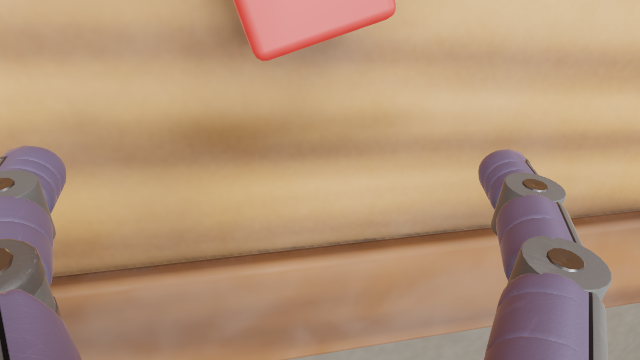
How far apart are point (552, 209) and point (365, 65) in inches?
4.40

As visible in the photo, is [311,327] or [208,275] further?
[311,327]

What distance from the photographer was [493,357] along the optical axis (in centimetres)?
7.2

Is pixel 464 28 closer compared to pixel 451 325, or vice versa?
pixel 464 28

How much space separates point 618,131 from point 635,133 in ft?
0.041

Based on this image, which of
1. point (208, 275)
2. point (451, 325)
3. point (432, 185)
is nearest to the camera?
point (208, 275)

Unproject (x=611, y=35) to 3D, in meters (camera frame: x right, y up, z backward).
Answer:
(0.148, 0.073, -0.213)

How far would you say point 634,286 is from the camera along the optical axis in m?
0.277

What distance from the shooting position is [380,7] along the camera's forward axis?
13.5 centimetres

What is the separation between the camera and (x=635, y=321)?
5.591 feet

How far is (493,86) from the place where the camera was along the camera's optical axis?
0.692 feet

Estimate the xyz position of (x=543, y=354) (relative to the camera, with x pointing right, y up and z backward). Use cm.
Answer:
(3.6, -2.8, -6.7)

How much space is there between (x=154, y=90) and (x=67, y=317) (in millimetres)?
116

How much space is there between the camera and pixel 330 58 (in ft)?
0.618

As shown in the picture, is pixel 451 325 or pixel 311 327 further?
pixel 451 325

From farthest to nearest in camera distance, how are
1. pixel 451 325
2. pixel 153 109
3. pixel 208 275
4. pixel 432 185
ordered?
1. pixel 451 325
2. pixel 432 185
3. pixel 208 275
4. pixel 153 109

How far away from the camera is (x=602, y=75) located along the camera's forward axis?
0.222 m

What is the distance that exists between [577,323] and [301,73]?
0.480 ft

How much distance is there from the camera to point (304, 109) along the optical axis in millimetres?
196

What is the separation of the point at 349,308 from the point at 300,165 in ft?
0.285

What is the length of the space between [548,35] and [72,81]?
0.218 meters

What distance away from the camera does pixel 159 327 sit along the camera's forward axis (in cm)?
21.2

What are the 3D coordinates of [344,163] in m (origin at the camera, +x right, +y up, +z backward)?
(0.012, 0.008, -0.212)
